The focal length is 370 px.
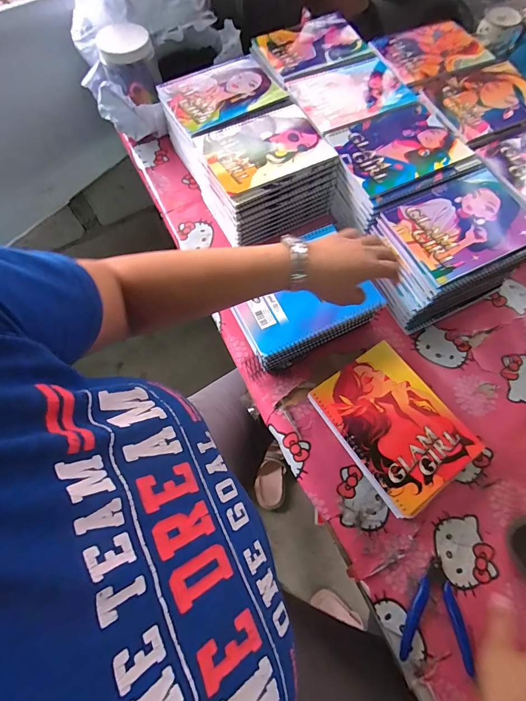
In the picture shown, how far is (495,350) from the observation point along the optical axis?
0.581 metres

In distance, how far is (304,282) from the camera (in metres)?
0.414

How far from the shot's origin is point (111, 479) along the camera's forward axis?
0.221m

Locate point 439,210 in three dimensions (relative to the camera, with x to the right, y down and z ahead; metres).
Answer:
(0.268, -0.213, 0.549)

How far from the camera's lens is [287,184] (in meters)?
0.593

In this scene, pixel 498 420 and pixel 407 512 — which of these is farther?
pixel 498 420

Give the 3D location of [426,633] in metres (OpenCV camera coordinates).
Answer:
(0.197, 0.341, 0.446)

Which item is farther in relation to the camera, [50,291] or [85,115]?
[85,115]

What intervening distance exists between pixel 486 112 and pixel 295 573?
47.40 inches

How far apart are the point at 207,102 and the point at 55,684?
77.6 cm

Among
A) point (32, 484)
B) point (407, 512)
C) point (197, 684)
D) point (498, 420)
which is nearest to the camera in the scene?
point (32, 484)

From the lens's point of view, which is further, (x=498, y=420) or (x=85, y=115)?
(x=85, y=115)

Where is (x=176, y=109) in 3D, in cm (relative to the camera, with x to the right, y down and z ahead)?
(-15.4, -42.9, 64.8)

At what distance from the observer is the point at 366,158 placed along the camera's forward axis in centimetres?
59.5

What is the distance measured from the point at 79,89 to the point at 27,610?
1055 mm

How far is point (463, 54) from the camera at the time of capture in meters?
0.689

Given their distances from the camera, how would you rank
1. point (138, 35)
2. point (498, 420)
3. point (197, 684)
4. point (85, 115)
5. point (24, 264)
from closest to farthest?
point (197, 684) → point (24, 264) → point (498, 420) → point (138, 35) → point (85, 115)

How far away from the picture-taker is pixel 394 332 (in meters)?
0.599

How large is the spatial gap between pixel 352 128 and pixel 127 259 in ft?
1.549

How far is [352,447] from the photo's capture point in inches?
19.74

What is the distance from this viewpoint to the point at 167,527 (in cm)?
23.7

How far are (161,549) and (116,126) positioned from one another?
81.8 centimetres

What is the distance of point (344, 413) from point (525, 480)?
0.870 feet
